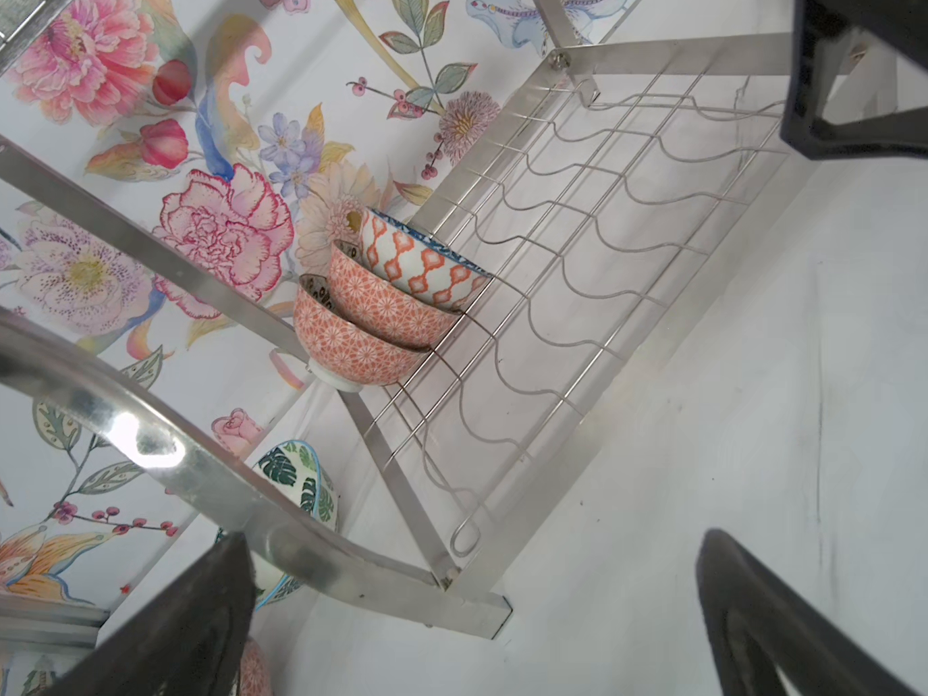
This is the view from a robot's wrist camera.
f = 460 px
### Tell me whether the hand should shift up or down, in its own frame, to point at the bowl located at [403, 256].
The gripper should go down.

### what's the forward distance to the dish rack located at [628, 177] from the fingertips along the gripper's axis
332 millimetres or so.

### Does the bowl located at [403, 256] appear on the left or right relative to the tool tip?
That's left.

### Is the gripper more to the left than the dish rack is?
yes

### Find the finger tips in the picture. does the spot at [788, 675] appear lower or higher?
In the picture, the spot at [788, 675] appears lower than the finger tips.

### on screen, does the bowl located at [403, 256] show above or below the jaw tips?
In the camera image, the bowl located at [403, 256] is above the jaw tips.

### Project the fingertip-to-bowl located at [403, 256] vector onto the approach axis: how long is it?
Around 237 millimetres forward.

